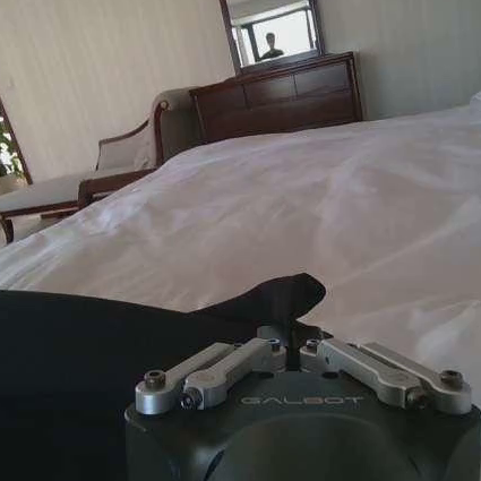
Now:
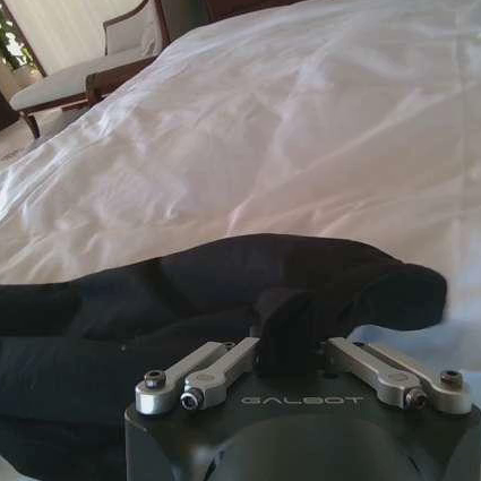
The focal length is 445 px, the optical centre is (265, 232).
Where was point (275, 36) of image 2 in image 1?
[290, 152]
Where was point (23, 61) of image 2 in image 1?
[10, 170]
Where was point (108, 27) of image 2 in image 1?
[103, 145]
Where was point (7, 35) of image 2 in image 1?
[0, 145]
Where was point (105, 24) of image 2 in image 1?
[101, 142]
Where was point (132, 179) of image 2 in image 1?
[149, 270]
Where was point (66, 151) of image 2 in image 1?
[62, 241]
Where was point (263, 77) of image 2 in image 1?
[286, 183]
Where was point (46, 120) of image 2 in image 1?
[24, 225]
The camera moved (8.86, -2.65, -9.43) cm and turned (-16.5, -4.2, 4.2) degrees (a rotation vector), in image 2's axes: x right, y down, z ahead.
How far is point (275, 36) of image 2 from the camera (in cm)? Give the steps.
In image 1: (290, 152)
Lens distortion: small
Without the rotation = (290, 152) rotated by (16.5, 4.2, -4.2) degrees = (316, 4)
Parallax in x = 316 - 275 = 41 px
Pixels from centre = 316 - 265 = 51 px
Depth = (focal length * move right - pixels from centre * move ahead) / parallax = (445 * 8.86 - 51 * (-9.43)) / 41 = (3942.7 - (-480.93)) / 41 = 4423.63 / 41 = 107.9 cm
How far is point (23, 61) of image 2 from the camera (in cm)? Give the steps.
In image 1: (10, 170)
Lens distortion: small
Without the rotation = (10, 170) rotated by (16.5, 4.2, -4.2) degrees = (25, 55)
Parallax in y = 55 - 61 = -6 px, too small to triangulate
Depth by eye ≈ 500.1 cm
